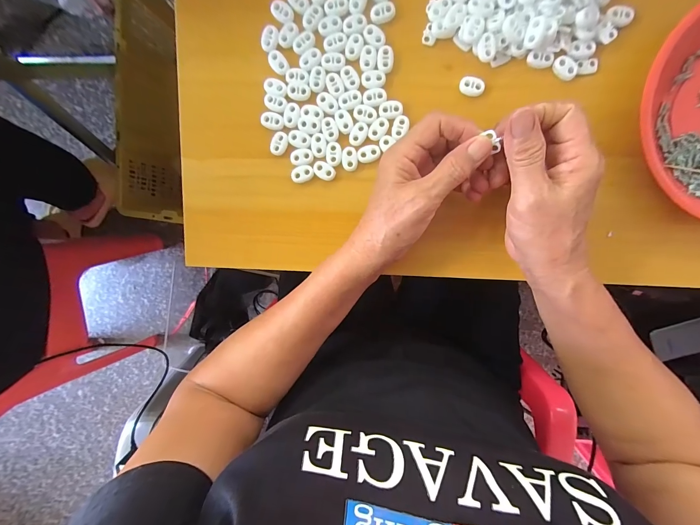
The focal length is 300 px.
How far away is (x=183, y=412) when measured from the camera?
25.3 cm

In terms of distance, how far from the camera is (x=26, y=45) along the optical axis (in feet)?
2.73

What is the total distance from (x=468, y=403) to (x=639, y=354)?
0.14 meters

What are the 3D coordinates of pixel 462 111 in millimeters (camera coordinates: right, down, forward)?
(105, -141, 275)

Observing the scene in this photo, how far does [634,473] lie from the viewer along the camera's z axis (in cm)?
25.3

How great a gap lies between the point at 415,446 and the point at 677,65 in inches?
15.24

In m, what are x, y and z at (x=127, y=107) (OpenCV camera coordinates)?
(-0.442, -0.309, 0.588)

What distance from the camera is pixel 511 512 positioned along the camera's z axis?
154 mm

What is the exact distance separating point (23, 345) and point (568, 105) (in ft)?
2.70

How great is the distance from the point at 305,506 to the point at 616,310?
26.1 cm

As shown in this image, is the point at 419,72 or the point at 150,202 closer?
the point at 419,72

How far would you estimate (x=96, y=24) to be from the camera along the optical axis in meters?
0.78

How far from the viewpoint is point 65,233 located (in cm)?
78.2

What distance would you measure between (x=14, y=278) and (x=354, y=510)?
64.6cm

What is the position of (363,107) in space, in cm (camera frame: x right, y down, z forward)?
(1.2, -14.8, 28.0)

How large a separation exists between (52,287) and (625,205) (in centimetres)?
86.5

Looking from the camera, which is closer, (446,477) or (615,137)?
(446,477)

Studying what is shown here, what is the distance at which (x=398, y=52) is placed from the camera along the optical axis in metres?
0.28

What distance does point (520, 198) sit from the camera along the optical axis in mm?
213

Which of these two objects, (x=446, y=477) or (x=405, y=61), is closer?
(x=446, y=477)

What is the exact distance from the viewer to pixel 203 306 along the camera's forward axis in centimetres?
83.5

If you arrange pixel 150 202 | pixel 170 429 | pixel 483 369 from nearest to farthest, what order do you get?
pixel 170 429, pixel 483 369, pixel 150 202

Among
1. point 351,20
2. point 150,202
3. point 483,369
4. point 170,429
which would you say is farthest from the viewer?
point 150,202
